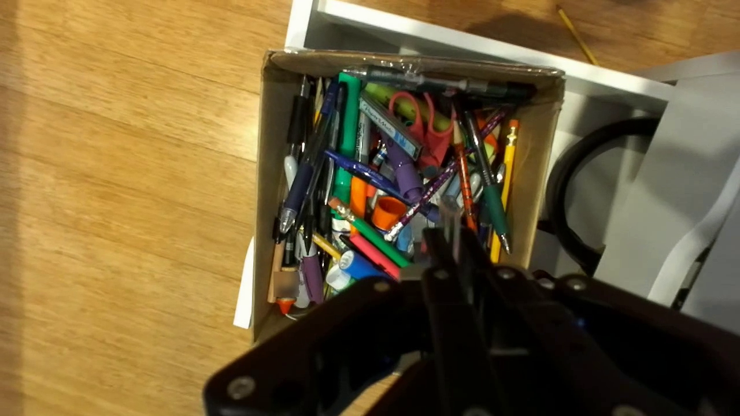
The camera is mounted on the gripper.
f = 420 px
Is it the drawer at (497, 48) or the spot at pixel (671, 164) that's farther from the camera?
drawer at (497, 48)
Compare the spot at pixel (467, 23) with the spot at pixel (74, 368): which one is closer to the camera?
spot at pixel (467, 23)
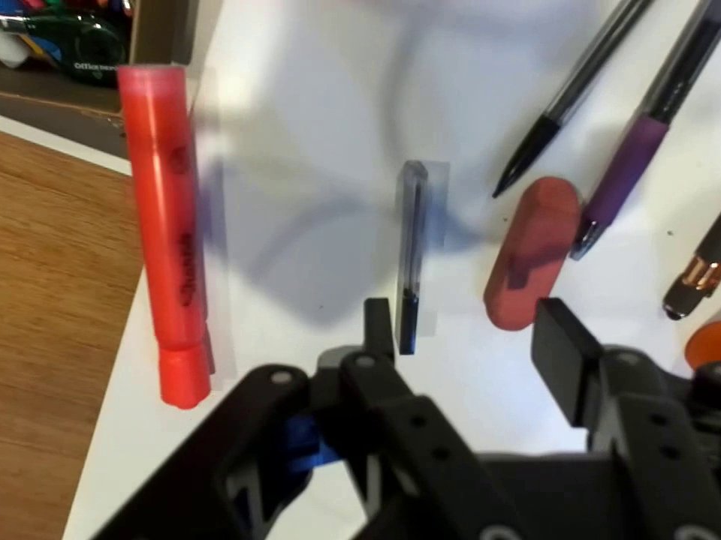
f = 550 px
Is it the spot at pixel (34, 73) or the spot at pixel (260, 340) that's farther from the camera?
spot at pixel (34, 73)
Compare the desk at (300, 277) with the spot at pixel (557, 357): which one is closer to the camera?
spot at pixel (557, 357)
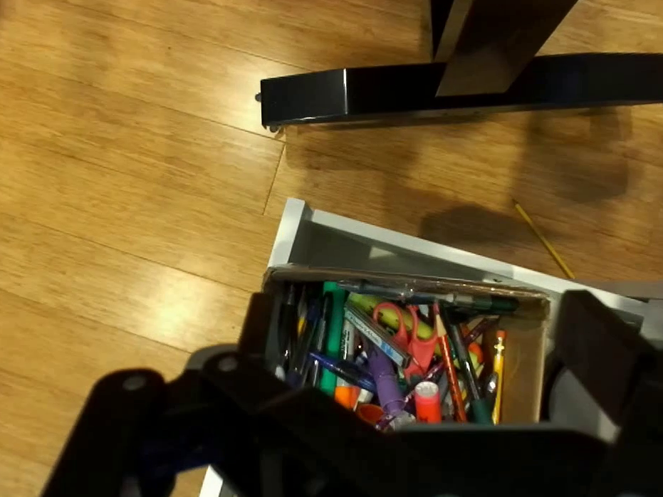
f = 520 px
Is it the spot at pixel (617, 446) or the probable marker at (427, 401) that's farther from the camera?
probable marker at (427, 401)
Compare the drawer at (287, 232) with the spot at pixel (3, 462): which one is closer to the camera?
drawer at (287, 232)
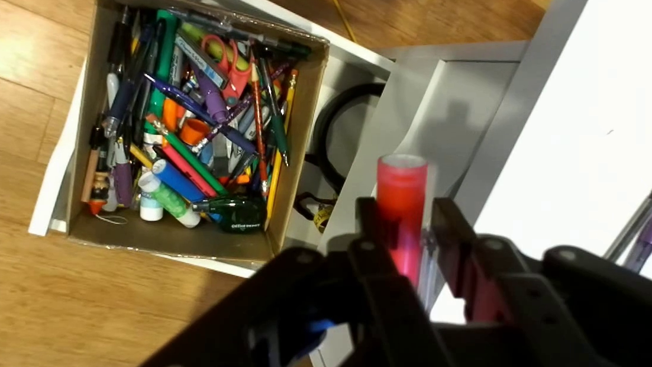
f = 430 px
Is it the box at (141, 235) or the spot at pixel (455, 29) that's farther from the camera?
spot at pixel (455, 29)
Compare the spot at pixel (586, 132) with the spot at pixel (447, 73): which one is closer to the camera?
spot at pixel (586, 132)
